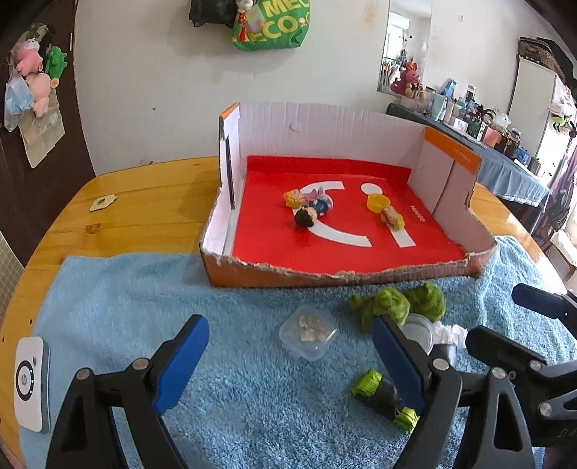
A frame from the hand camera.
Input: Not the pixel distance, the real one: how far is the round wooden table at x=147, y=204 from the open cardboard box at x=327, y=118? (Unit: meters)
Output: Roughly 0.273 m in a straight line.
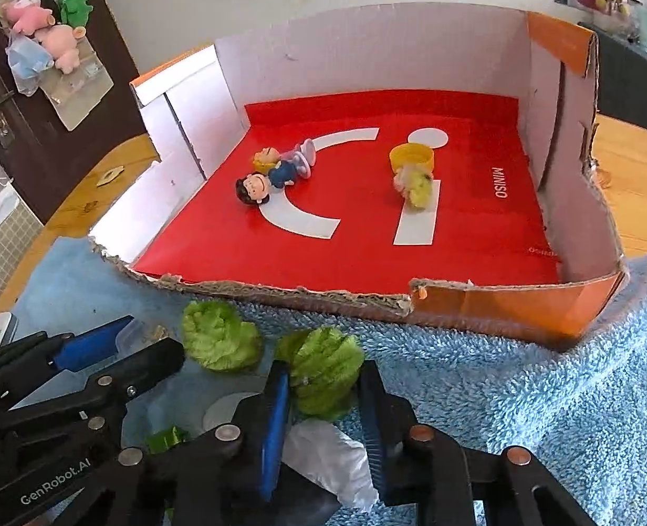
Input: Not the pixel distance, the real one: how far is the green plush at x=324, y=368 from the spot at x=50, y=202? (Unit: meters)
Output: Roughly 1.292 m in a straight line.
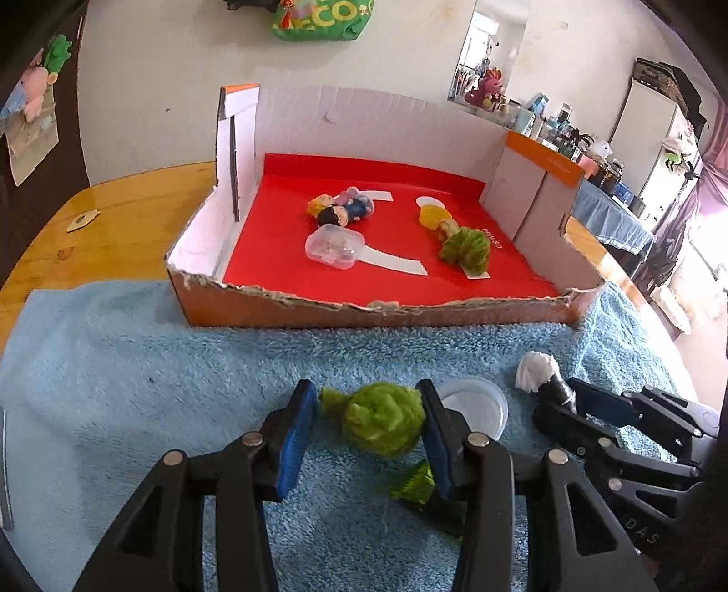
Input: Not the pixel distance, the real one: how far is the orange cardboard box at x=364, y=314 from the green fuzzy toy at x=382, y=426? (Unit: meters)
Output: Roughly 0.048 m in a straight line.
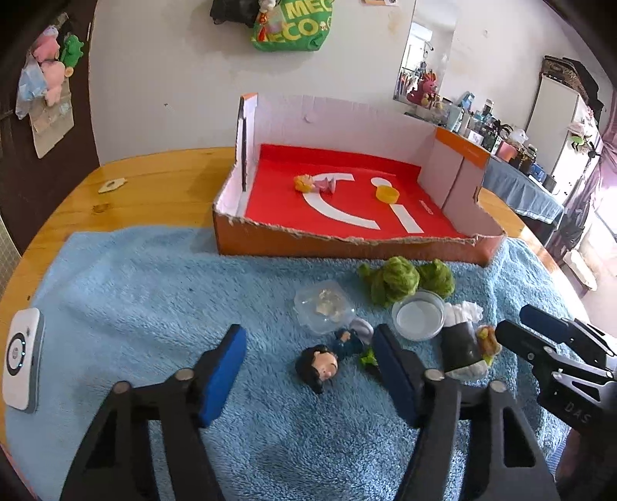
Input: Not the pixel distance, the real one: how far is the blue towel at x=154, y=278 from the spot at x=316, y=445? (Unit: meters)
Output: Roughly 0.163 m in a straight line.
